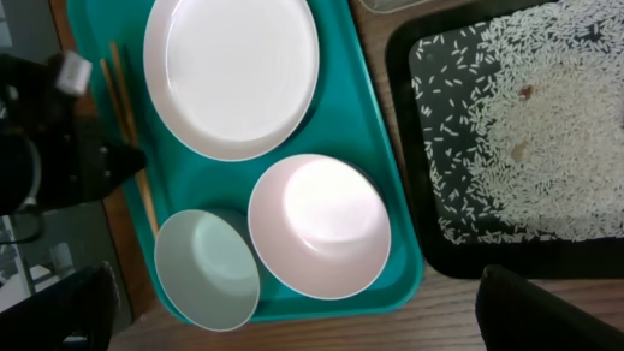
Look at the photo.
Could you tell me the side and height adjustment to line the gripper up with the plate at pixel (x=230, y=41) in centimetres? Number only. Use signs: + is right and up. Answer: (-6.2, 0.6)
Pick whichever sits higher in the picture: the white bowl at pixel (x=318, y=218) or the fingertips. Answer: the white bowl at pixel (x=318, y=218)
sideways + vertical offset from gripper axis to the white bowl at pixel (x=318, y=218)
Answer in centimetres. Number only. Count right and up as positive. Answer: (2.0, -13.7)
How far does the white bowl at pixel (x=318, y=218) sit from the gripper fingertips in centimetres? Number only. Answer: 26.0
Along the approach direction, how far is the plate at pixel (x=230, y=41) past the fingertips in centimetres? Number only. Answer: 29.7
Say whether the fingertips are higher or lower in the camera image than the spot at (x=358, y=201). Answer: lower
